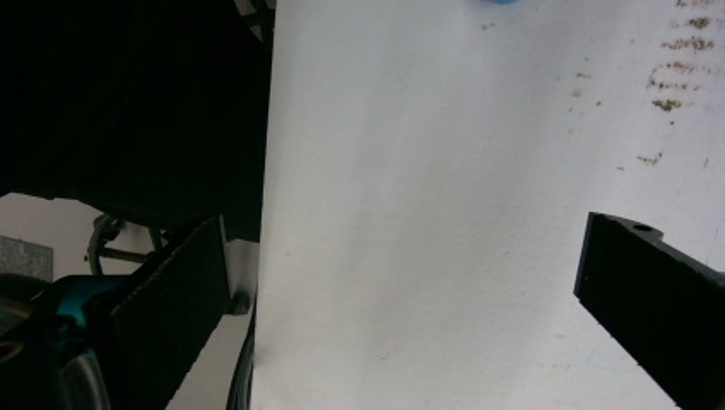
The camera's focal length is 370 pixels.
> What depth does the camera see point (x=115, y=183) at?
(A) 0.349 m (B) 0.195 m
(A) 0.349 m
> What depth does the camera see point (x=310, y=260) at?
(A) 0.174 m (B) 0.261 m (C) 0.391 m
(B) 0.261 m
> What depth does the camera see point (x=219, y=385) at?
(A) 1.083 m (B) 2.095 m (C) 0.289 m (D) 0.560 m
(A) 1.083 m
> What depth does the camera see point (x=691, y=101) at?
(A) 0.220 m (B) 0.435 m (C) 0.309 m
(A) 0.220 m
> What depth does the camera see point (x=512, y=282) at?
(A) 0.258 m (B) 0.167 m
(A) 0.258 m
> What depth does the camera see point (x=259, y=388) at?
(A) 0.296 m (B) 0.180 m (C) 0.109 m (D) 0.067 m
(A) 0.296 m
